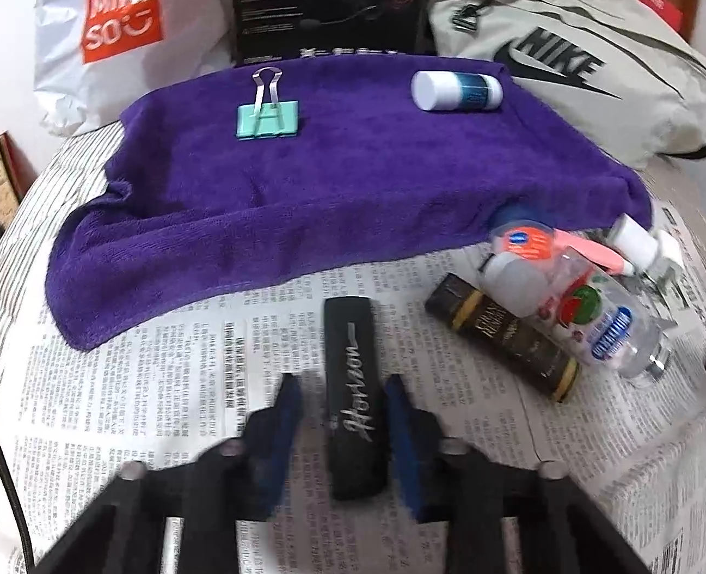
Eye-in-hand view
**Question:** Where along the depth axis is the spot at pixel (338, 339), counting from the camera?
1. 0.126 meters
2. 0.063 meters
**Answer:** 1

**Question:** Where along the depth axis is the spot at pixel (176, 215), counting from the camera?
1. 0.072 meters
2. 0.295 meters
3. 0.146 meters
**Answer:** 3

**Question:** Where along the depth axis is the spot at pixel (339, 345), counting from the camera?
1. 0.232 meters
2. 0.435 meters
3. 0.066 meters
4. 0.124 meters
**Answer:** 4

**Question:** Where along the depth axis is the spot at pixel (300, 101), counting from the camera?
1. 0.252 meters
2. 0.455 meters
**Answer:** 1

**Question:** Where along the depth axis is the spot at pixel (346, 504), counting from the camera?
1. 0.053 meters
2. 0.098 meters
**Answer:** 2

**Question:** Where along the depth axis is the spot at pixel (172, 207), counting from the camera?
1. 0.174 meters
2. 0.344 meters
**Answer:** 1

